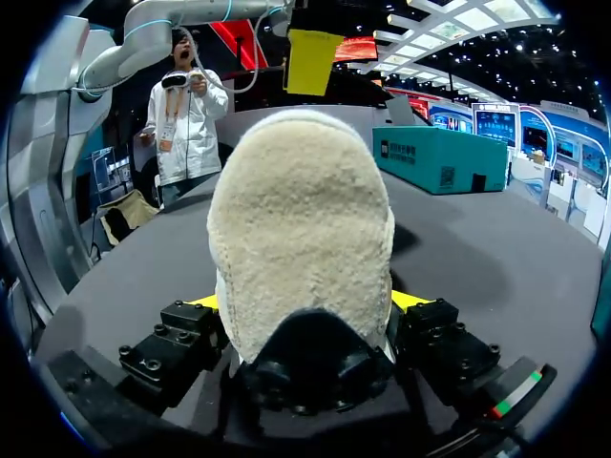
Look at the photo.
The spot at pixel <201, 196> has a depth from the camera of 18.9 inches.
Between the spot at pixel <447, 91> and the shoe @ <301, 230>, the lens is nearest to the shoe @ <301, 230>.
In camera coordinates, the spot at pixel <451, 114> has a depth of 169.4 inches.
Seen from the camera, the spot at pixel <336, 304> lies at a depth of 2.3 inches.
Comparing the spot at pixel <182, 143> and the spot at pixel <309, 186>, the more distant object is the spot at pixel <182, 143>.
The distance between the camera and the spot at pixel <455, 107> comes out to 164.9 inches.
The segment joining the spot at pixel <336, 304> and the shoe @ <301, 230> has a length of 1.0 inches.
